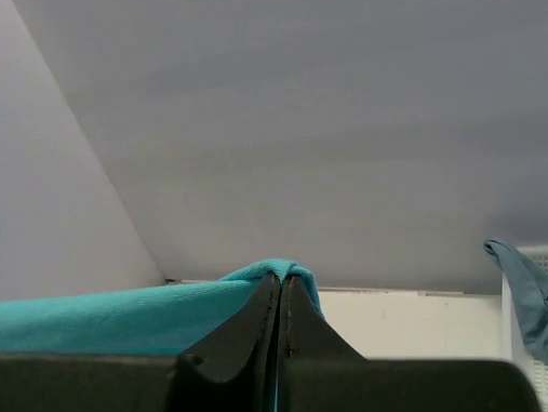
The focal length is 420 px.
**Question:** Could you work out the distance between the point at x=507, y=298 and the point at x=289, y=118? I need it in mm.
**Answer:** The distance is about 520 millimetres.

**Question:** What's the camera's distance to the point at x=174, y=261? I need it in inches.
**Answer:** Estimated at 48.3 inches.

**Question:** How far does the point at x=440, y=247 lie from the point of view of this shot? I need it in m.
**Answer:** It's about 0.860 metres away.

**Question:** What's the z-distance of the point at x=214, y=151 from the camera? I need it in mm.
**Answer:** Depth: 956 millimetres.

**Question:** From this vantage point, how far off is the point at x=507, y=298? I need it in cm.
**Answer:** Close to 70.0 centimetres.

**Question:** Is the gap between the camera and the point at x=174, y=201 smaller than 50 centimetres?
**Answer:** no

